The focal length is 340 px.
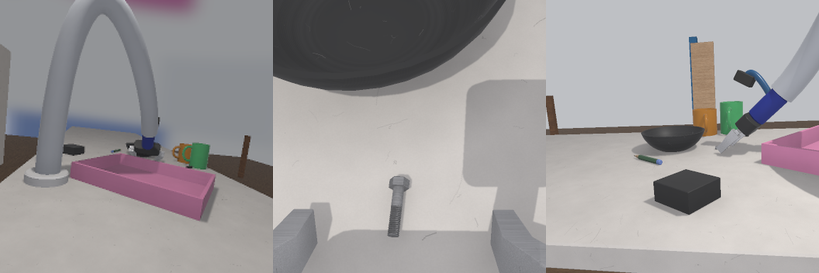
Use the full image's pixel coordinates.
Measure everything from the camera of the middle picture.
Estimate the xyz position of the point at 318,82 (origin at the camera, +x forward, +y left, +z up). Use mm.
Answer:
(136, 35, 21)

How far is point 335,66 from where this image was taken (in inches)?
7.37

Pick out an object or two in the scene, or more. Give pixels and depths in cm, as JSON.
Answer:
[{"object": "bolt", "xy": [396, 203], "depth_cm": 14.4}, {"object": "bowl", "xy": [347, 17], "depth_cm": 20.7}]

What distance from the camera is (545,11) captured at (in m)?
0.20

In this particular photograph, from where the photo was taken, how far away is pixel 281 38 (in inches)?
7.55

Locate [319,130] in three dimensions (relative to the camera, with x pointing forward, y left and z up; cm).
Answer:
(17.3, 4.5, 0.3)

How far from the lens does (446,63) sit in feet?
0.62

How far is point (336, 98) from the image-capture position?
182 millimetres

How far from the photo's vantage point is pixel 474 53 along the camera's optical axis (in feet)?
0.63

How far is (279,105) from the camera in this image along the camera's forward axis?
0.600 ft

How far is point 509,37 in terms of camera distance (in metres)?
0.20

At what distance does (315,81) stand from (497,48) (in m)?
0.11
